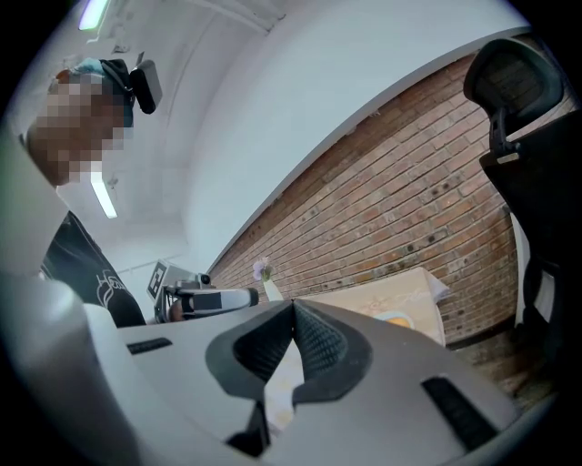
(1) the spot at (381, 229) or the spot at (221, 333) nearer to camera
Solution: the spot at (221, 333)
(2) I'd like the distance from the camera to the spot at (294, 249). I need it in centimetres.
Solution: approx. 101.7 cm
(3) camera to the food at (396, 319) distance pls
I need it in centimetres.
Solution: approx. 27.5 cm
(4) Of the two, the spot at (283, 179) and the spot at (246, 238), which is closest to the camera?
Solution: the spot at (283, 179)
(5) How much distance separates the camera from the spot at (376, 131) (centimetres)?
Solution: approx. 52.5 cm
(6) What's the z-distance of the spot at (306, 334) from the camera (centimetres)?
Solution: approx. 8.5 cm
